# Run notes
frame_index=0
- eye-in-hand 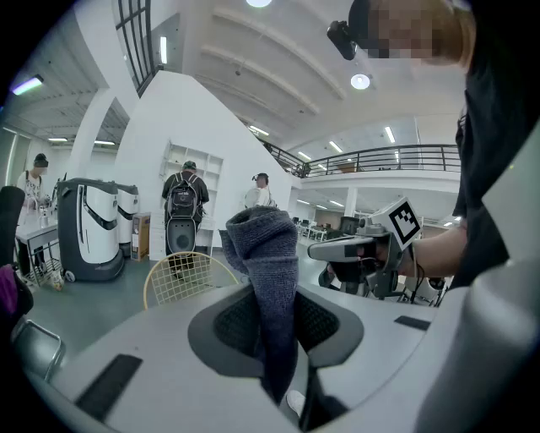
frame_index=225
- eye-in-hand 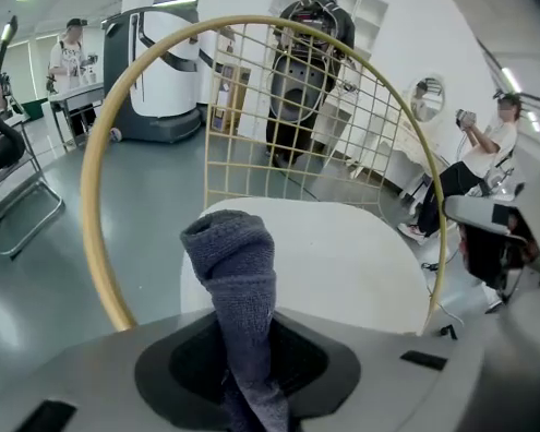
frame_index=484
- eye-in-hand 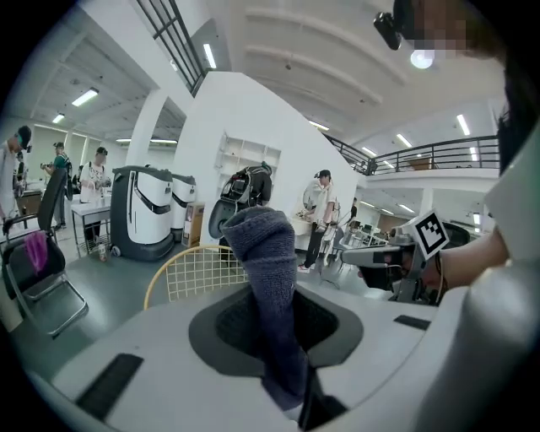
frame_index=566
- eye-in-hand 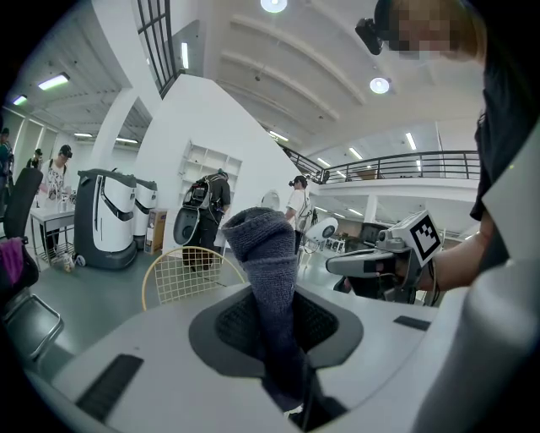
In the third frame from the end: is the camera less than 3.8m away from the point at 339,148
yes
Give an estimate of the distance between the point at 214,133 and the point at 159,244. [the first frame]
2.28m
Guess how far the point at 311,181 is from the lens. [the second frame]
1.44m
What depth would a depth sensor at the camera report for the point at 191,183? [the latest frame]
2.09m
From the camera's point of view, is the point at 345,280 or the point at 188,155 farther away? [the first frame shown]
the point at 188,155
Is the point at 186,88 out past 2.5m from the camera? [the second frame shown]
no
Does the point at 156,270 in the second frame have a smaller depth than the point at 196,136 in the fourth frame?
yes
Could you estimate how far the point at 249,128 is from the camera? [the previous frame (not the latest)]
2.11m
